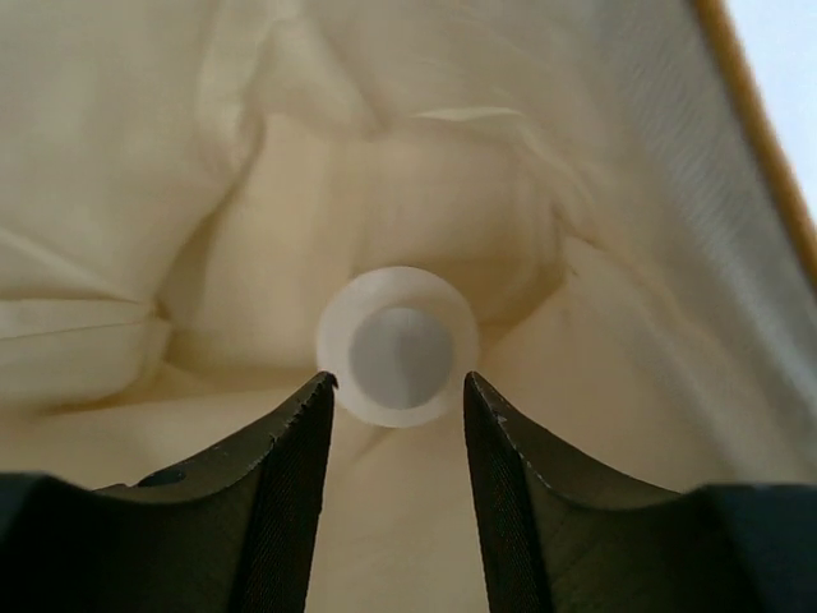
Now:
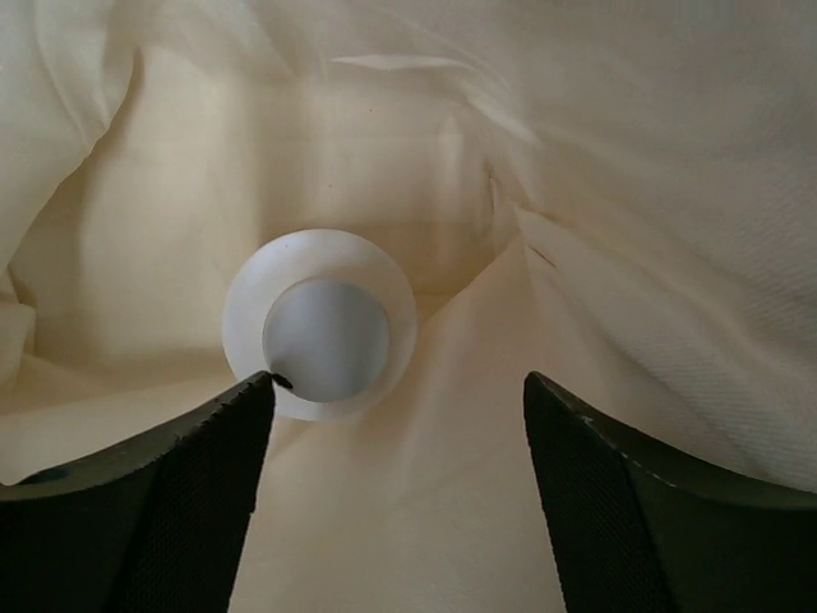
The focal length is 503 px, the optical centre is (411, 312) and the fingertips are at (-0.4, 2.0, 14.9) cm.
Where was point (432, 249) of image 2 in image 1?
[501, 282]
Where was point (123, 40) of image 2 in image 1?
[253, 110]
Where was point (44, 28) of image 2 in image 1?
[201, 103]
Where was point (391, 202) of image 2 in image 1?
[464, 240]
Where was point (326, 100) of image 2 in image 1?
[409, 151]
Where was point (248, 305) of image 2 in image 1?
[337, 328]
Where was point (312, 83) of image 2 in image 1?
[398, 137]
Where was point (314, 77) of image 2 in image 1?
[400, 131]
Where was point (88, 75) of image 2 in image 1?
[227, 139]
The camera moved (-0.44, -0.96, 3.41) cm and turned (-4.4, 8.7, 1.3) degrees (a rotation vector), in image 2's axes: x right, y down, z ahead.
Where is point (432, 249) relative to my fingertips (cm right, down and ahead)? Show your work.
Match in image 1: (501, 282)
Lens distortion: small
Corrected for the turn = (501, 282) rotated by (4.4, -8.7, -1.3) degrees = (423, 243)
Shift in x = 423 - 432 = -9 px, too small to triangulate
Depth ≈ 29.0 cm
Right of the camera = (x - centre x) · depth / focal length = (432 - 411) · 29.0 / 503 = 1.2 cm
Down from the camera = (y - centre y) · depth / focal length = (249 - 312) · 29.0 / 503 = -3.6 cm
Offset = (right, down, depth) - fingertips = (1.2, -3.6, 29.0) - (-0.4, 2.0, 14.9) = (1.6, -5.6, 14.1) cm
Between the fingers? no
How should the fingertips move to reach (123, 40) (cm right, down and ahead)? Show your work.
Match in image 1: (253, 110)
Lens distortion: too large to triangulate
Depth ≈ 21.5 cm
Right of the camera ≈ -12.6 cm
Down from the camera ≈ -11.9 cm
Offset = (right, down, depth) - fingertips = (-12.6, -11.9, 21.5) - (-0.4, 2.0, 14.9) = (-12.2, -13.9, 6.6) cm
Between the fingers? no
